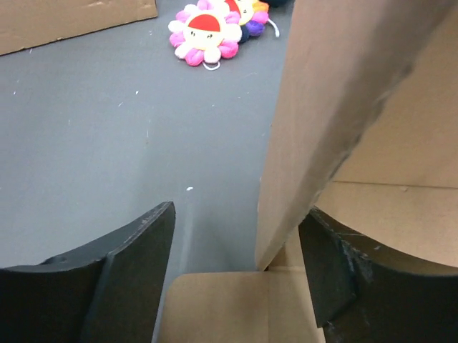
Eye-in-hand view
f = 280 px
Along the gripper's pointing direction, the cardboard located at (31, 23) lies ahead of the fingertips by 18.3 centimeters.
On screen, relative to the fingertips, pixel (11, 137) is higher.
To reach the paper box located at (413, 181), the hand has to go right.
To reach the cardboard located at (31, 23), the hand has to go left.
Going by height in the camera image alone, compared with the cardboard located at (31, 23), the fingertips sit lower.
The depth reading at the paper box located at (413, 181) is 18.3 centimeters.
